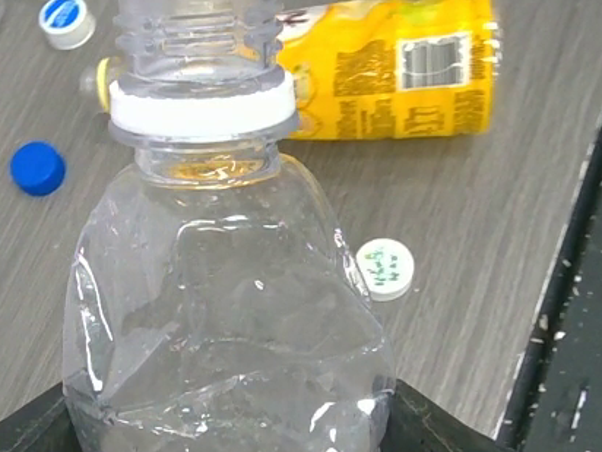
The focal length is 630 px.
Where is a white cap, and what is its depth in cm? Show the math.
Location: (65, 21)
Edges: (46, 33), (88, 10)
Apparent size = sqrt((88 - 46)^2 + (33 - 10)^2) = 48 px
Physical size ≈ 3.0 cm
Distance from the camera = focal length * physical size / apparent size = 630 * 3.0 / 48 = 39.4 cm
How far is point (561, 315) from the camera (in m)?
0.305
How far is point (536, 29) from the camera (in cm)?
35.3
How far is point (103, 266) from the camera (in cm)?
10.4
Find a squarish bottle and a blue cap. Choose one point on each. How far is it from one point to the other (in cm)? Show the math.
Squarish bottle: at (228, 381), depth ≈ 10.4 cm
Blue cap: at (40, 168), depth ≈ 35.9 cm
Gap in the image plane ≈ 14.6 cm
Depth gap = 35.9 - 10.4 = 25.5 cm
Total distance = sqrt(gap in the image plane^2 + depth gap^2) = sqrt(14.6^2 + 25.5^2) = 29.4 cm
